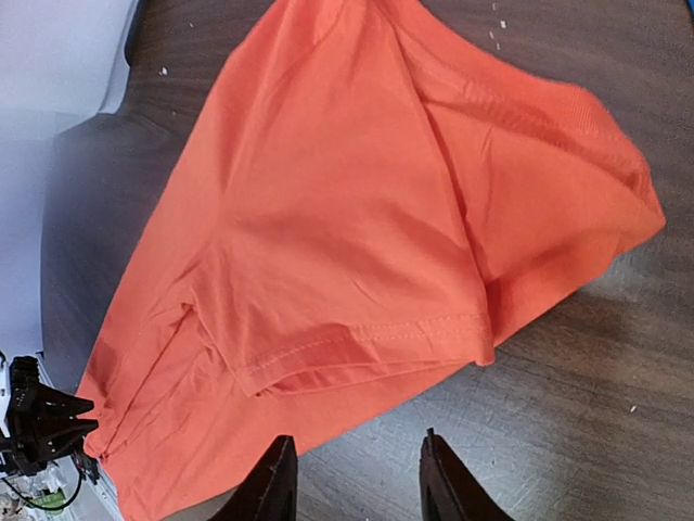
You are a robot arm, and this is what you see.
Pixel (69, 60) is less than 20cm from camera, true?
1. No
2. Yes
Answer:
1.
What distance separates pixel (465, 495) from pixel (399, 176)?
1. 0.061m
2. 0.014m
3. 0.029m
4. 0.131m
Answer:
4.
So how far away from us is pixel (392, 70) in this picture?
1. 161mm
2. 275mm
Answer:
1.
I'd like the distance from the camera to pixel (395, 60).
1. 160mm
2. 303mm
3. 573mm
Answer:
1.
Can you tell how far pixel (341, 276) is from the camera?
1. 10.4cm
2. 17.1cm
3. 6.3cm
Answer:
2.
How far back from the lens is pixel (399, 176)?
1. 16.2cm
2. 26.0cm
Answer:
1.
